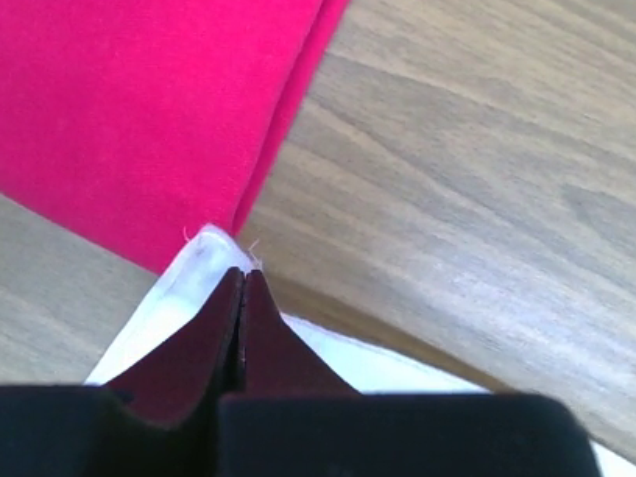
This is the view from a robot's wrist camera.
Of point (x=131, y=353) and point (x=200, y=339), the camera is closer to point (x=200, y=339).
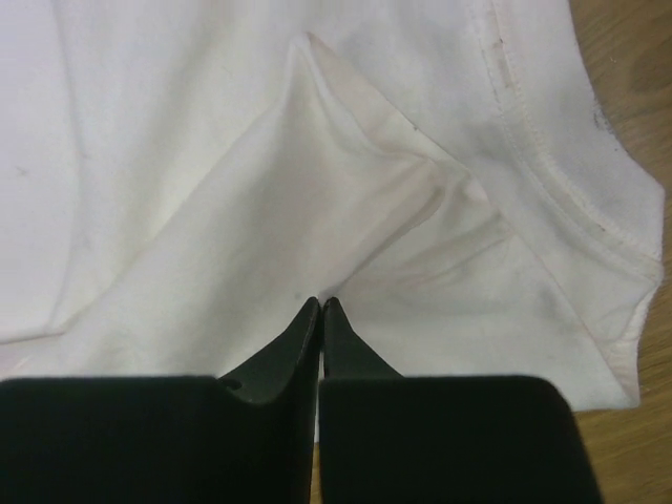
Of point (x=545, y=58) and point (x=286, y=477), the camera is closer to point (x=286, y=477).
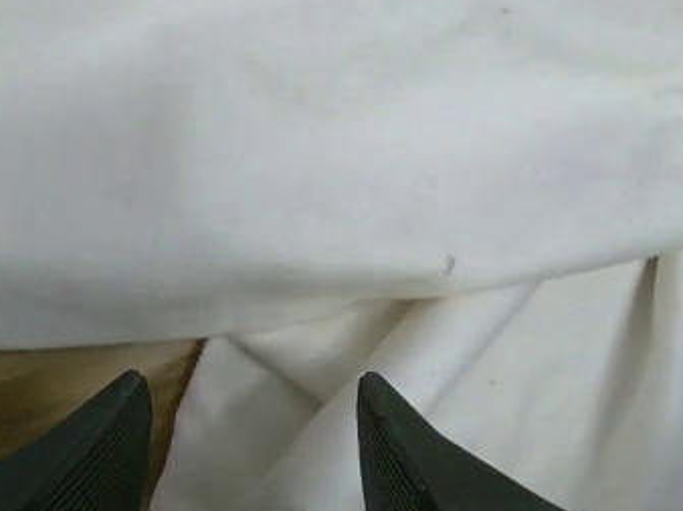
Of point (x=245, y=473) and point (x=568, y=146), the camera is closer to point (x=245, y=473).
